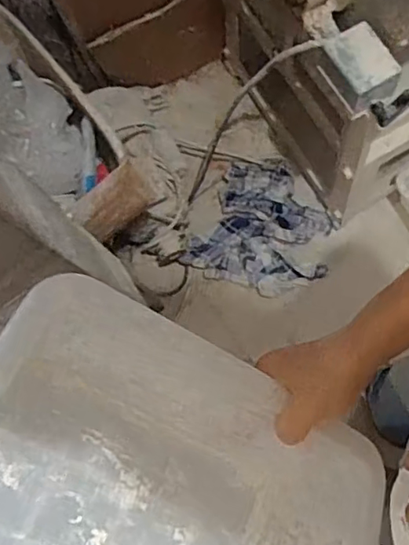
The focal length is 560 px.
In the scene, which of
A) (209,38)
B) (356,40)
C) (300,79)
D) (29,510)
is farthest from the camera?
(209,38)

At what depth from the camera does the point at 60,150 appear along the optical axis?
2.742 ft

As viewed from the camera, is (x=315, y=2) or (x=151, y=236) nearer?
(x=315, y=2)

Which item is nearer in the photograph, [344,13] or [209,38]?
[344,13]

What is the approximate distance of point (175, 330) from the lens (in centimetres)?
40.5

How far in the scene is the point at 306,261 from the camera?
1.263 m

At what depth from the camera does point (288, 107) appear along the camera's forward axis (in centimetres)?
120.7

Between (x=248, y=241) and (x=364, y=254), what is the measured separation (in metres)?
0.270

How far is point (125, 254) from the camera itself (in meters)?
1.310

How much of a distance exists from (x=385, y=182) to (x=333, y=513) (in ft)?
3.032

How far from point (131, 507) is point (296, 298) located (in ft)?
2.819

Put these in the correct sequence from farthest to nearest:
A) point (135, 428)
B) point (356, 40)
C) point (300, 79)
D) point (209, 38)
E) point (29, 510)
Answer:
1. point (209, 38)
2. point (300, 79)
3. point (356, 40)
4. point (135, 428)
5. point (29, 510)

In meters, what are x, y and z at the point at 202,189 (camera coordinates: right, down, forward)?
(0.001, -0.201, 1.333)

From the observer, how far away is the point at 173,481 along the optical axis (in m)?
0.497

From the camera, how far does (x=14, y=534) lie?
0.428 m

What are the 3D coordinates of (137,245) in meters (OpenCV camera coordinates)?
(-0.145, -0.065, 1.289)

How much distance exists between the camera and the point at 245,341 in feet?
4.269

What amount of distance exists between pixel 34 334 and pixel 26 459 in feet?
0.433

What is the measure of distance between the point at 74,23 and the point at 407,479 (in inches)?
38.57

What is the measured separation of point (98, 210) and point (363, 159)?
1.610ft

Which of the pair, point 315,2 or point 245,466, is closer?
point 245,466

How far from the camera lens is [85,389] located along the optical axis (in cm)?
47.7

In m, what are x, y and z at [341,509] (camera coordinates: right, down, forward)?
(0.115, 0.194, 0.465)
